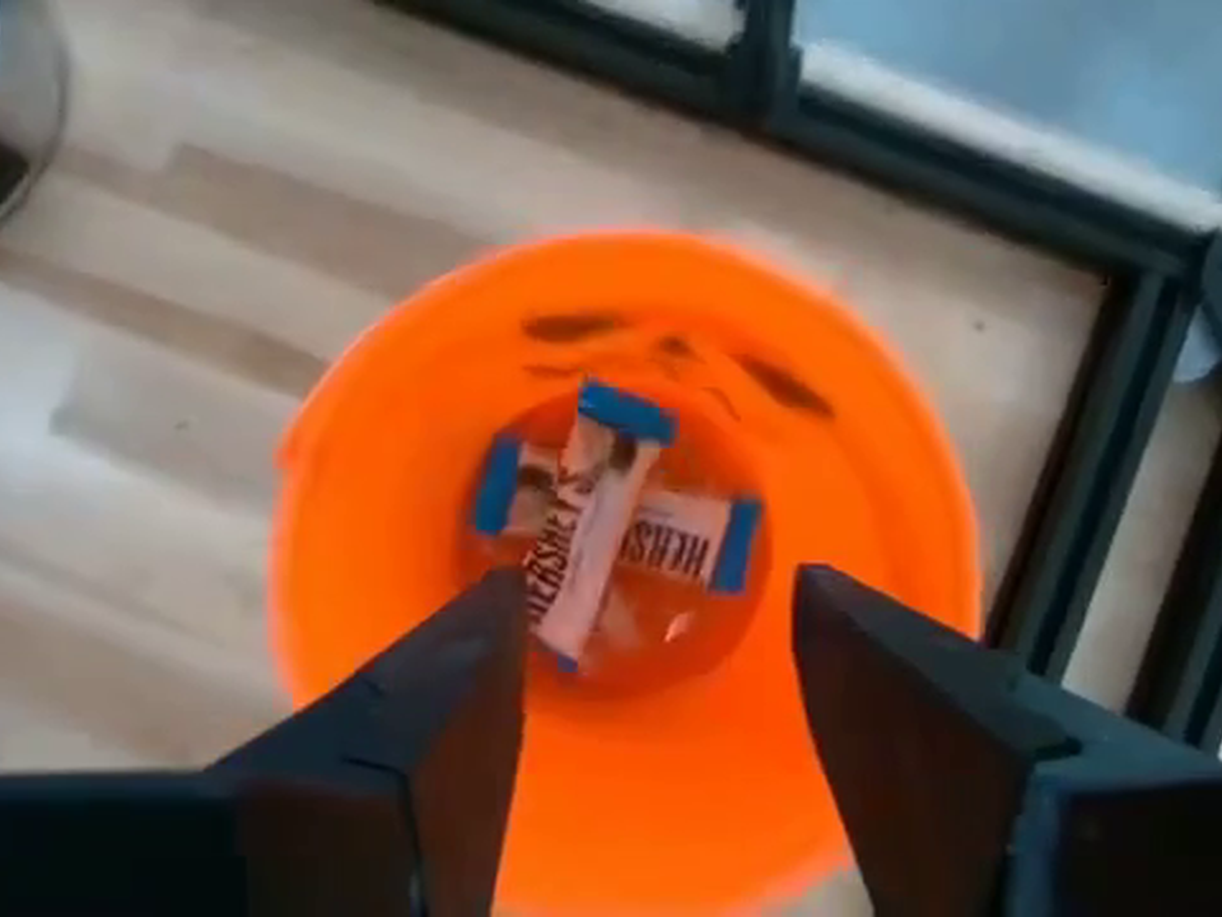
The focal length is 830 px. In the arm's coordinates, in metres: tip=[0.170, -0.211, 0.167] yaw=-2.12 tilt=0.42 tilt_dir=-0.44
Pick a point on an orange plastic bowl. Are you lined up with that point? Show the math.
Orange plastic bowl: at (350, 533)
Going straight down, the gripper lands at: (648, 543)
Offset right in the image ≈ -0.073 m
Offset up in the image ≈ 0.006 m
Image right, in the arm's axes = (cos(yaw), sin(yaw)) = (cos(-2.12), sin(-2.12)) = (-0.522, -0.853)
Image up, in the arm's axes = (-sin(yaw), cos(yaw)) = (0.853, -0.522)
Move = offset right · image right + offset up · image up = -0.073 · (-0.522, -0.853) + 0.006 · (0.853, -0.522) = (0.043, 0.059) m
Target = tip + move = (0.170, -0.211) + (0.043, 0.059) = (0.213, -0.152) m
Length of the move = √(0.043² + 0.059²) = 0.073 m
Lined up (within 0.02 m)? 0.073 ≥ 0.02, so no
